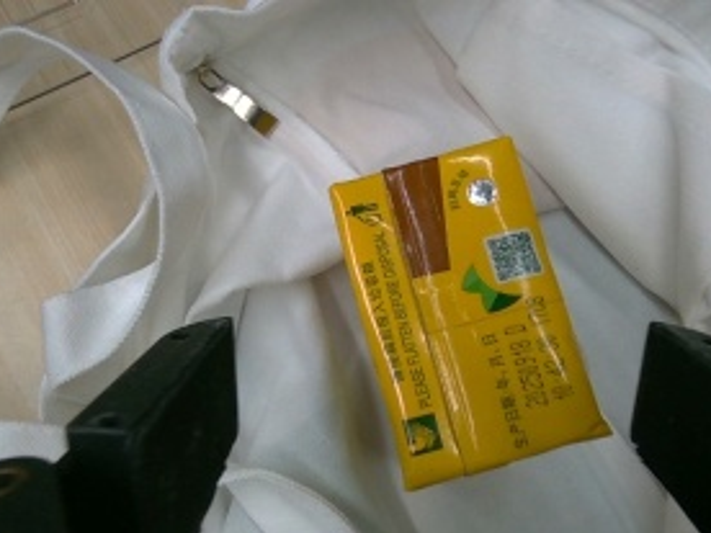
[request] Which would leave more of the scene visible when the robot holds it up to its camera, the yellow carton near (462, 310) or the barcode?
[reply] the barcode
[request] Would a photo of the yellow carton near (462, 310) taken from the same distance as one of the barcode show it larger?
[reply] yes
